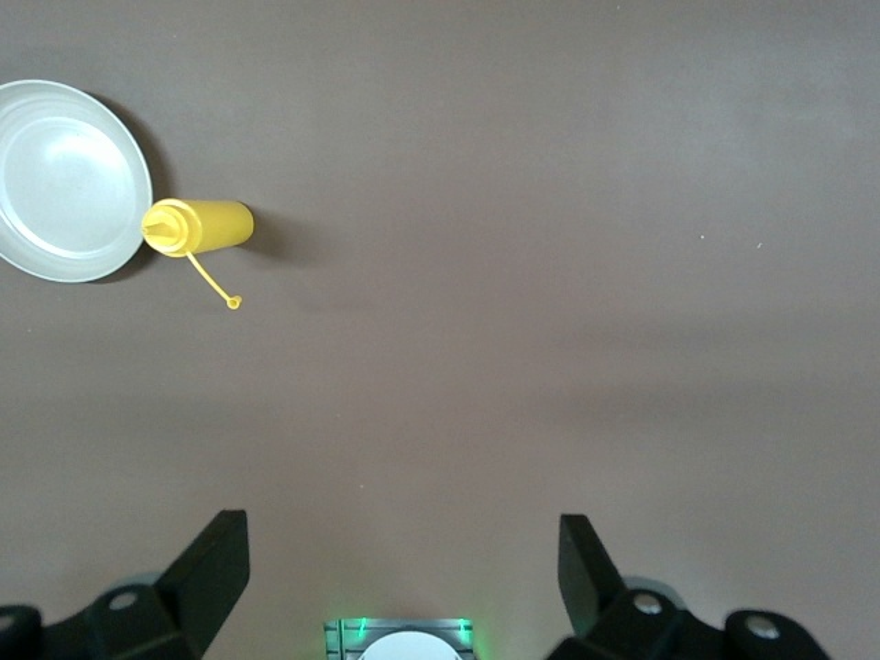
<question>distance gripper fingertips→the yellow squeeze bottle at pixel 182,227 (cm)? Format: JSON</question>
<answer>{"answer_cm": 36.2}</answer>
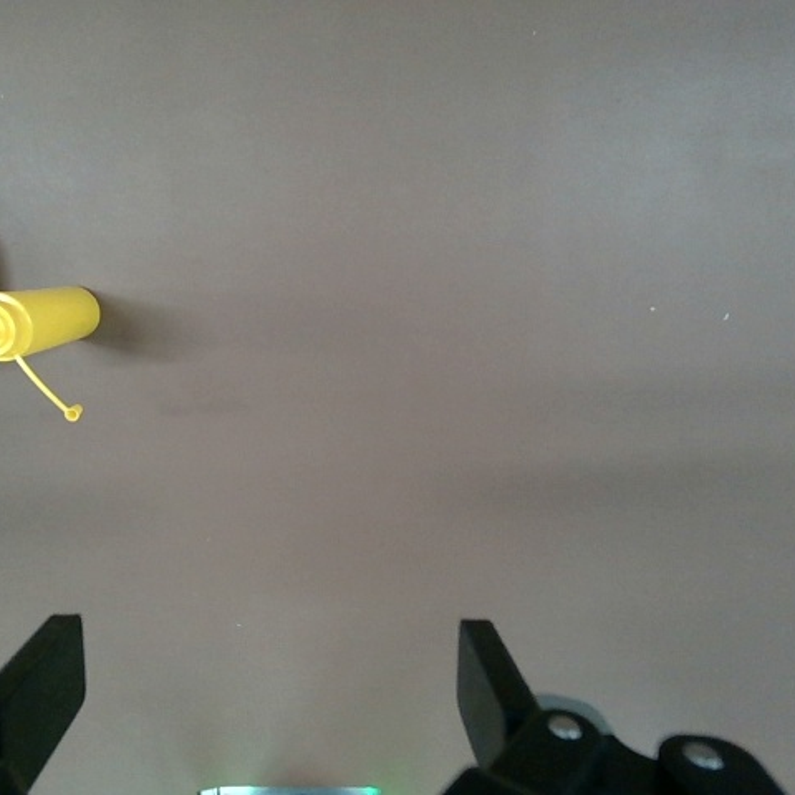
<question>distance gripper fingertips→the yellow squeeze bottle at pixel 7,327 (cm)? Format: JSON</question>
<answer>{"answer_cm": 34.4}</answer>
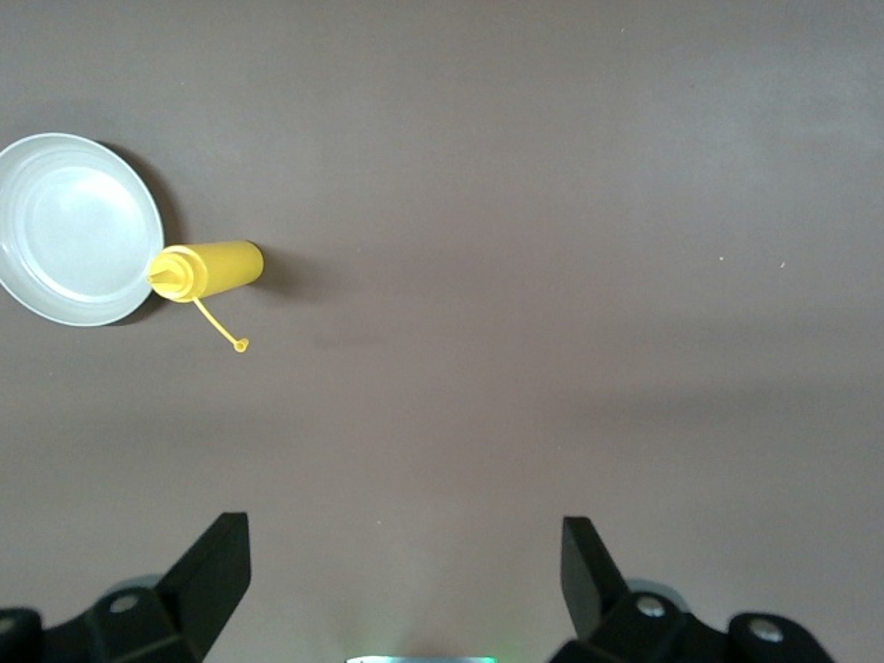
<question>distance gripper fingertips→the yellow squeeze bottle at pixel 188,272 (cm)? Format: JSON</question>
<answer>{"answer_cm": 34.7}</answer>
